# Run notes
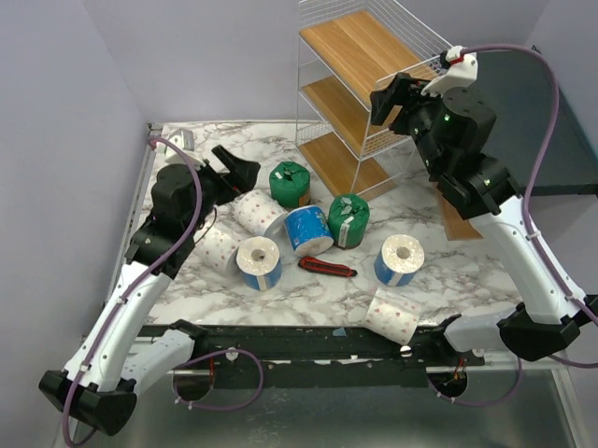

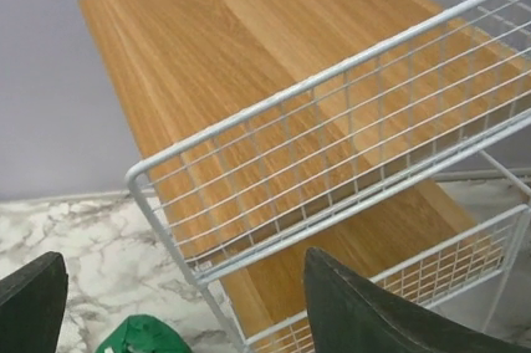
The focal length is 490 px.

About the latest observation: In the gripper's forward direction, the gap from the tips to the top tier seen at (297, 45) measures 17.5cm.
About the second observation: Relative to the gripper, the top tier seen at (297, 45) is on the right.
